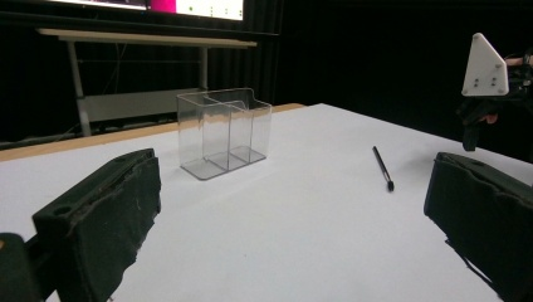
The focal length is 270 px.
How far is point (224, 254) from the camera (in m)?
0.246
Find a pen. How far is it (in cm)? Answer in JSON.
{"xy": [382, 169], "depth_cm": 43.9}
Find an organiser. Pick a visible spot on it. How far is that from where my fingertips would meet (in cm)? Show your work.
Where the fingertips would meet: pixel (289, 169), depth ≈ 11.4 cm
Organiser: pixel (223, 131), depth ≈ 35.3 cm
Ahead = object depth - fingertip depth = 35.3 - 11.4 = 23.9 cm
Right of the fingertips ≈ -6.6 cm
Down from the fingertips ≈ -3.3 cm
Straight-line distance = √(ahead² + right² + down²) = √(23.9² + (-6.6)² + (-3.3)²) = 25.0 cm
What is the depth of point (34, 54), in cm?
170.7
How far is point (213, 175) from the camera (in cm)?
37.0
